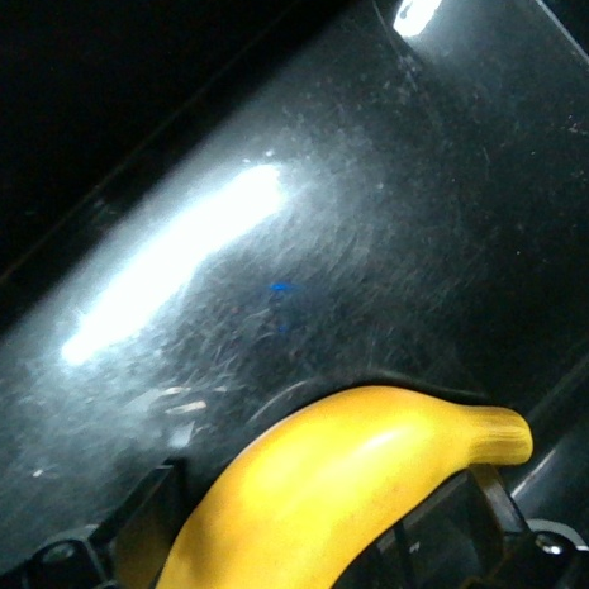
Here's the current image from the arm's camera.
Question: the depth at the banana near (331, 475) in inches? Roughly is fine. Number only.
Answer: 5

